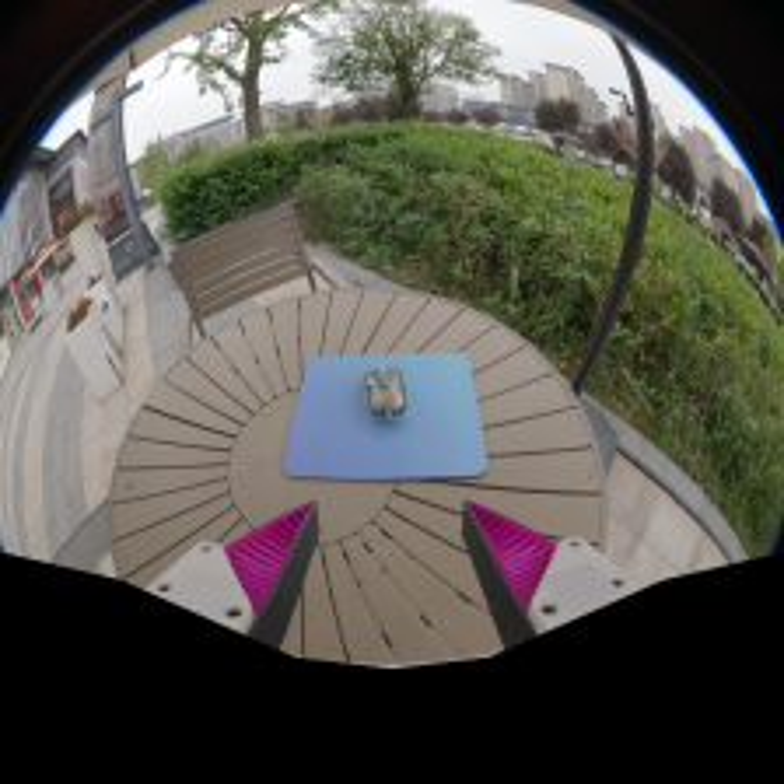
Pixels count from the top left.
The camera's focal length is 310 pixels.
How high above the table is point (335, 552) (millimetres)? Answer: 0 mm
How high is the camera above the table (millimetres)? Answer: 353 mm
